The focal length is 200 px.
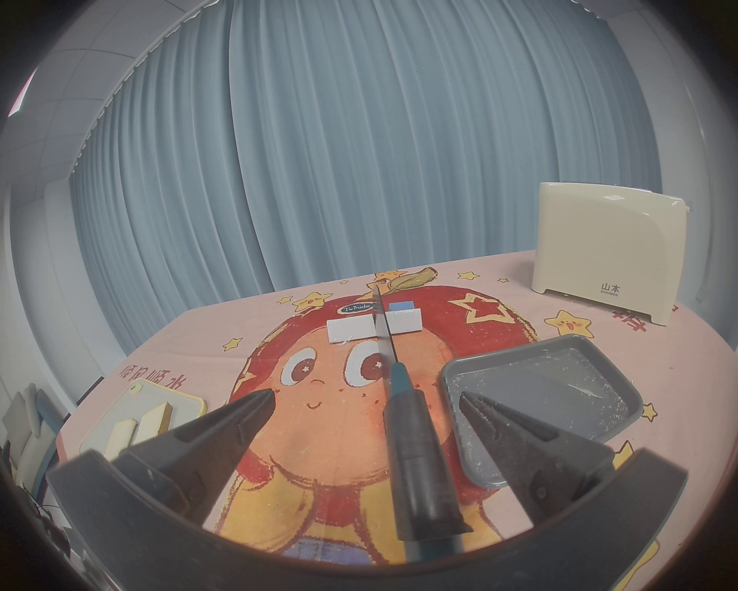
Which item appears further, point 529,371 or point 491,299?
point 491,299

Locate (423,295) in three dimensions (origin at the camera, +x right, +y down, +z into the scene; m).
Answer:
(0.089, -0.001, 0.318)

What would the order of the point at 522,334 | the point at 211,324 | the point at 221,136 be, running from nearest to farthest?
the point at 522,334, the point at 211,324, the point at 221,136

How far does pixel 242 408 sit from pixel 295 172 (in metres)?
0.997

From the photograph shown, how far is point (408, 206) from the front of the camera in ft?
2.768

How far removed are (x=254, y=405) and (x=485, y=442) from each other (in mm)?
105

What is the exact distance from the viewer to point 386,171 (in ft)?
2.580

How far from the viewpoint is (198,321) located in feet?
1.378

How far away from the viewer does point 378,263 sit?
96.2 centimetres

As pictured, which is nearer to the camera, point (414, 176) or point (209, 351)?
point (209, 351)

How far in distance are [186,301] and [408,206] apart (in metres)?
1.586

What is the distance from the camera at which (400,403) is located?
3.25 inches

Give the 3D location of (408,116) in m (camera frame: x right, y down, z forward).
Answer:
(0.171, -0.766, 0.663)

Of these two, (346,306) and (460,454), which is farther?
(346,306)

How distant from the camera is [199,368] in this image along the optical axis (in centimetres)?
23.8

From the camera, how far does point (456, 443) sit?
0.359ft

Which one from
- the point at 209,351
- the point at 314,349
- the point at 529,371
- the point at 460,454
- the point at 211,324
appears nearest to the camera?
the point at 460,454

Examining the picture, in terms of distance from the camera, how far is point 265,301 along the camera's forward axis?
1.467 ft

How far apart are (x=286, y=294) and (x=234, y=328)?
149 mm

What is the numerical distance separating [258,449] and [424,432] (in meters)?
0.146

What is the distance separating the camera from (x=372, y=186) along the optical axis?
81.5 cm

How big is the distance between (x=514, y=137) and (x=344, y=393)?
3.982 feet

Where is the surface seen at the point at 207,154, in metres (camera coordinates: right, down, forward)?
(-0.846, -0.741, 0.730)
